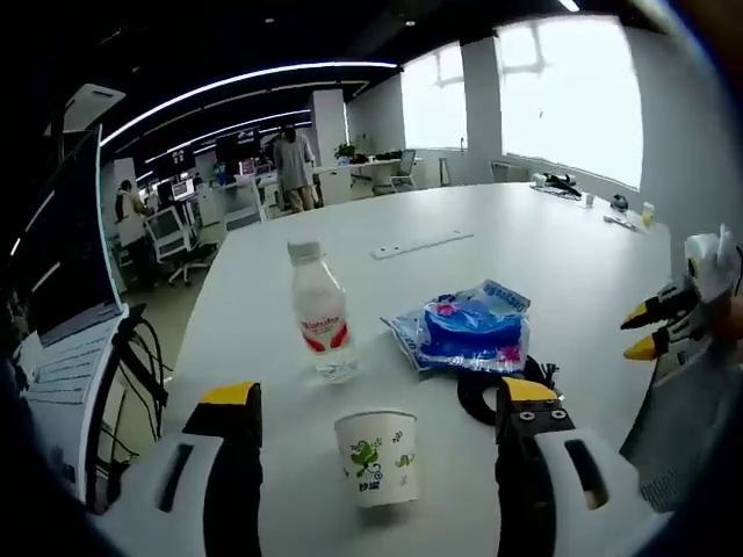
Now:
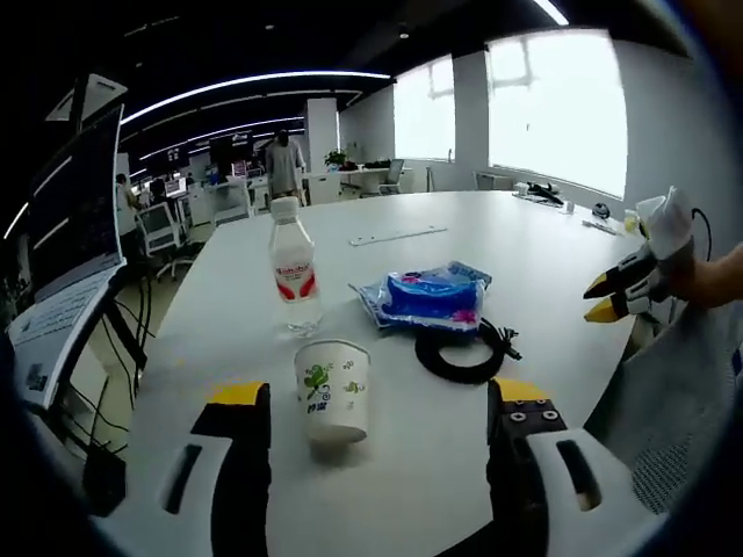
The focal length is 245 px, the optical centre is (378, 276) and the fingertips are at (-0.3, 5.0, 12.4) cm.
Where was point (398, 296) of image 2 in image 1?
[437, 333]
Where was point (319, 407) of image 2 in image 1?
[372, 487]
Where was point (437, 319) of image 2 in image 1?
[481, 360]
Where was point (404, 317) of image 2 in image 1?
[445, 358]
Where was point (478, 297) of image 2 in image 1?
[523, 333]
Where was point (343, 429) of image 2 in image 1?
[396, 503]
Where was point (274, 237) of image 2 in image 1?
[296, 279]
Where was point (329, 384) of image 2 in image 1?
[379, 462]
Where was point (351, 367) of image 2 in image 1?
[400, 438]
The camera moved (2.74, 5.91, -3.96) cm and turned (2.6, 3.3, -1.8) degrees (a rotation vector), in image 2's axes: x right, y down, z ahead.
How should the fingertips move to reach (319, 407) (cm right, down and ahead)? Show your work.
Same point in image 1: (372, 487)
Lens distortion: too large to triangulate
Depth ≈ 16.0 cm
Right of the camera ≈ -4.4 cm
Down from the camera ≈ 9.8 cm
From the fingertips = (right, down, depth) - fingertips = (-4.4, 9.8, 16.0) - (-0.3, 5.0, 12.4) = (-4.1, 4.8, 3.6) cm
Would closing now pinch that exact spot? no
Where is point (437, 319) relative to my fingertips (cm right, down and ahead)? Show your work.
Same point in image 1: (481, 360)
Lens distortion: too large to triangulate
Depth ≈ 29.6 cm
Right of the camera ≈ 7.2 cm
Down from the camera ≈ 5.4 cm
From the fingertips = (right, down, depth) - fingertips = (7.2, 5.4, 29.6) - (-0.3, 5.0, 12.4) = (7.5, 0.4, 17.2) cm
Would closing now pinch that exact spot? no
